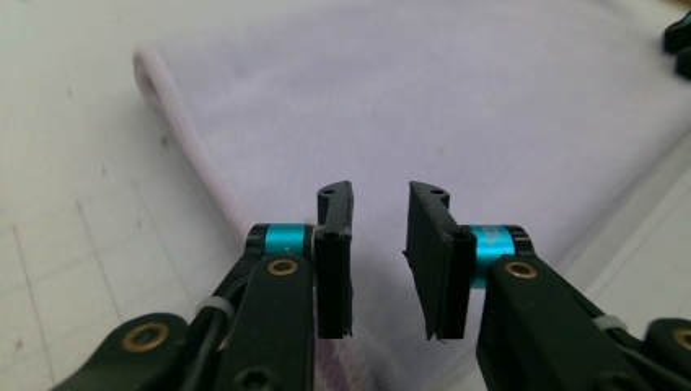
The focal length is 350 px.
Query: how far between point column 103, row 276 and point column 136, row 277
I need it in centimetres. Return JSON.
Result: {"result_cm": 1}
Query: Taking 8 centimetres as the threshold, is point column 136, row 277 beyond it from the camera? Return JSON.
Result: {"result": true}
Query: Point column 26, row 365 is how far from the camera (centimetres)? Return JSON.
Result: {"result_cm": 10}
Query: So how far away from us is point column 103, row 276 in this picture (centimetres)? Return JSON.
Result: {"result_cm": 12}
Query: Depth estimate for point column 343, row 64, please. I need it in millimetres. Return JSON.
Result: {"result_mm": 215}
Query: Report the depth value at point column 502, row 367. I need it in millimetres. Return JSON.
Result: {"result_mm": 67}
